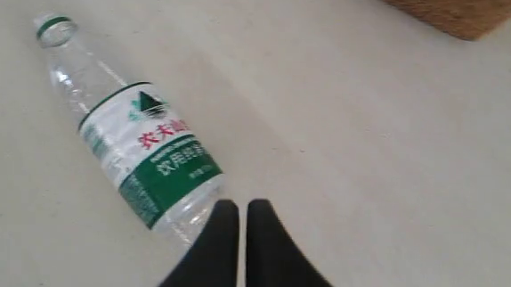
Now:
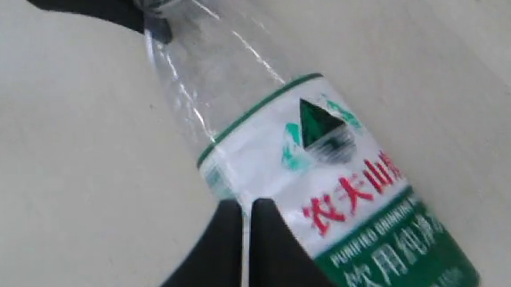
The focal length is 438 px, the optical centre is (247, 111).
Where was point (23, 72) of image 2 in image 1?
out of view
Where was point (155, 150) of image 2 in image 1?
[48, 140]
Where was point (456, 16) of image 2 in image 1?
[231, 65]
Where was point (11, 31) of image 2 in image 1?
out of view
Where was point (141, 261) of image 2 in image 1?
[31, 216]
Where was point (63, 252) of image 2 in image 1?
out of view
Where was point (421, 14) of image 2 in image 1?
[215, 63]
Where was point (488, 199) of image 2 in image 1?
[245, 154]
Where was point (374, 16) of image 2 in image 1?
[192, 63]
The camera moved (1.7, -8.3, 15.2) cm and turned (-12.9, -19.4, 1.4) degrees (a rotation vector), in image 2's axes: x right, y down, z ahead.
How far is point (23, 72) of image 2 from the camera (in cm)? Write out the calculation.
In image 1: out of view, so can't triangulate
Estimated depth ≈ 28.6 cm
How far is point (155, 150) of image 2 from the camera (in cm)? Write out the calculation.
In image 1: (48, 140)
Lens distortion: small
Without the rotation = (48, 140) rotated by (12.9, 19.4, -1.4) degrees = (207, 44)
Shift in y = 44 − 150 = -106 px
Pixels from centre = 44 − 111 = -67 px
Depth = (focal length × move down − pixels from centre × move ahead) ÷ shift = (438 × (-8.3) − (-67) × 15.2) ÷ (-106) = (-3635.4 − (-1018.4)) ÷ (-106) = -2617 ÷ (-106) = 24.7 cm
